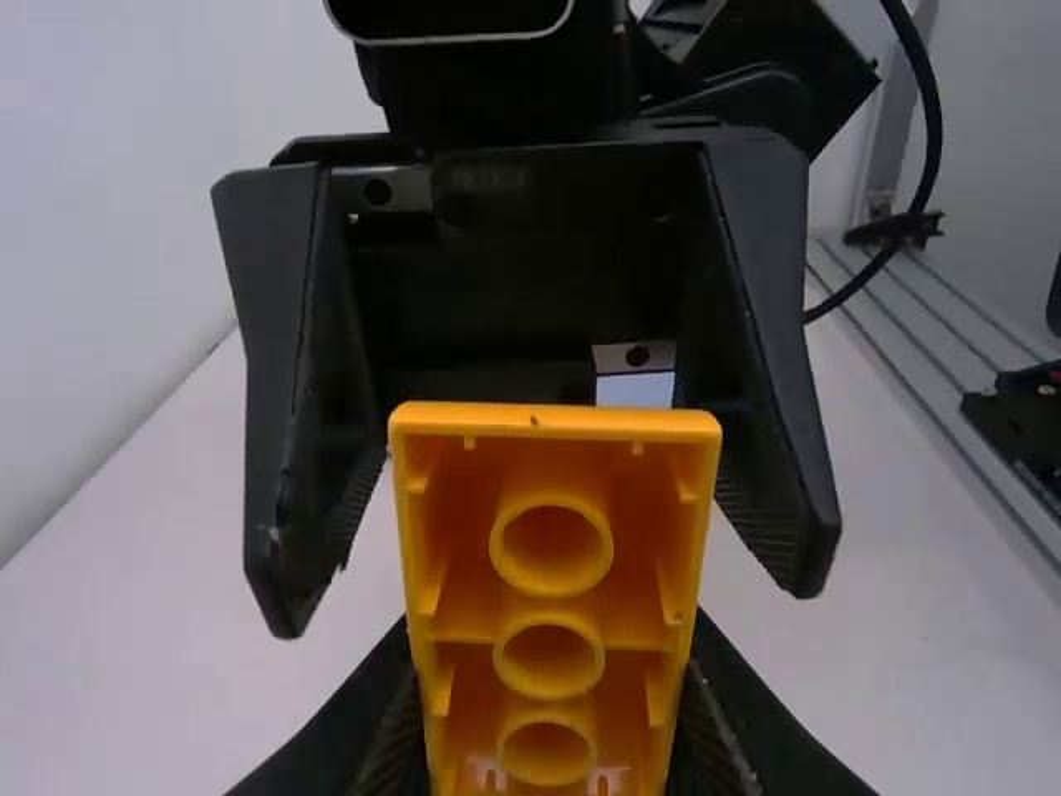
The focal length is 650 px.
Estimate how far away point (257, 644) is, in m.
0.38
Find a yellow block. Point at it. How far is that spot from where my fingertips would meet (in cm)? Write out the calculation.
Where the fingertips would meet: at (548, 639), depth ~ 9.5 cm
Yellow block: at (554, 521), depth ~ 7.8 cm
Forward = object depth - fingertip depth = 7.8 - 9.5 = -1.7 cm
Right of the fingertips ~ 0.1 cm
Down from the fingertips ~ -2.0 cm
Straight-line distance = sqrt(forward**2 + right**2 + down**2) = sqrt((-1.7)**2 + 0.1**2 + (-2.0)**2) = 2.6 cm
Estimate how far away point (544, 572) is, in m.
0.07
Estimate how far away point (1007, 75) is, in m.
0.71
